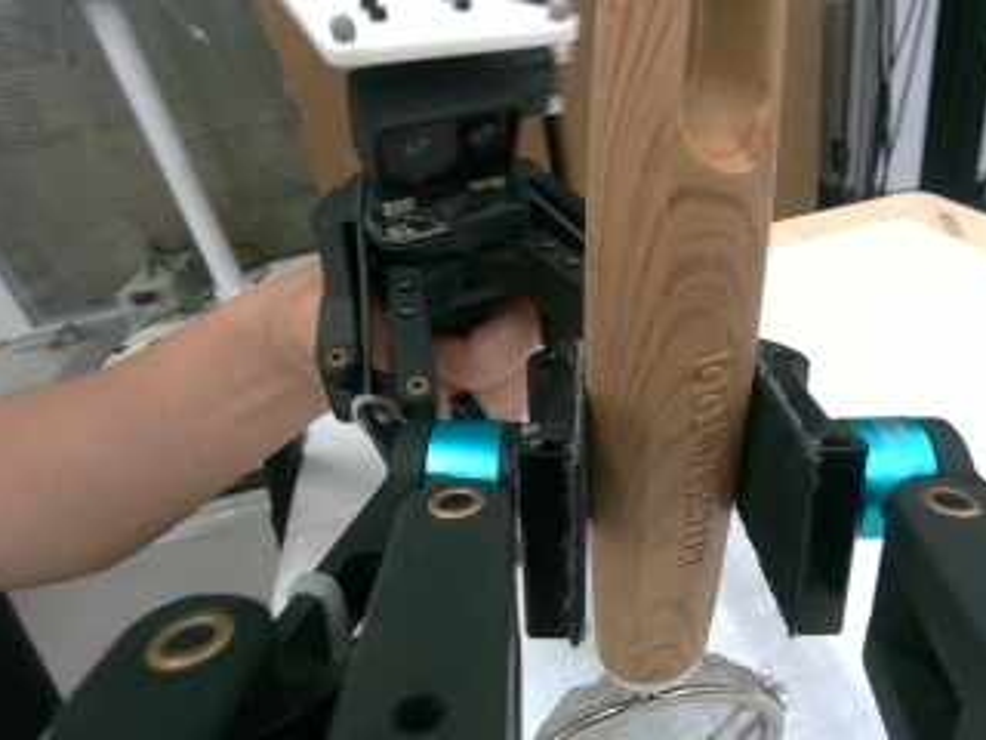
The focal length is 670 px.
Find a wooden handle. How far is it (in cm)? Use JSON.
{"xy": [679, 279], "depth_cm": 7.9}
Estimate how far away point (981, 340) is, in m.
0.411
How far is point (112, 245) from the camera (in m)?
2.253
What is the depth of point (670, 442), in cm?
8.9
